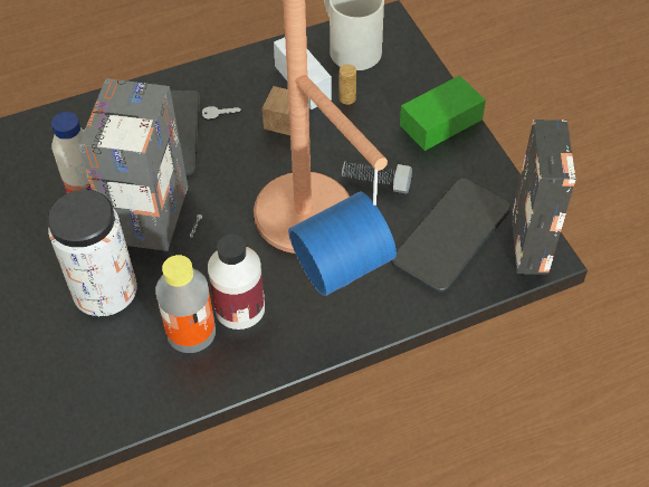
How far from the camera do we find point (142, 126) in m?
1.110

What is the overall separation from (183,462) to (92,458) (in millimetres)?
868

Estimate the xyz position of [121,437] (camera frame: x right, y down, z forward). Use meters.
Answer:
(-0.211, 0.202, 1.094)

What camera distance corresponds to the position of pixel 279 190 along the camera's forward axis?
126.6cm

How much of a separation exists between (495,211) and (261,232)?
0.923 ft

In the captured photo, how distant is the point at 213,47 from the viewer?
8.418 feet

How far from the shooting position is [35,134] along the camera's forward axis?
52.81 inches

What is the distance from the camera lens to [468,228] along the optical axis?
123.7cm

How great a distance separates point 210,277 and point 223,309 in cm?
5.0

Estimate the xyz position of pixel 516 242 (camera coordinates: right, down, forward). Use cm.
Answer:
(22.4, -0.1, 121.2)

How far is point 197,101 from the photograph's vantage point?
136.2 cm

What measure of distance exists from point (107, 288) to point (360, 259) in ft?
0.982

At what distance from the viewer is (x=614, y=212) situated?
7.400ft

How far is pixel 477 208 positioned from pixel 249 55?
39.5 centimetres

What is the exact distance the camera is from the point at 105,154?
1.102 meters

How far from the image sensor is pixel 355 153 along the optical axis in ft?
4.324

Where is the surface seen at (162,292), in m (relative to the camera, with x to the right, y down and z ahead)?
(-0.167, 0.050, 1.081)
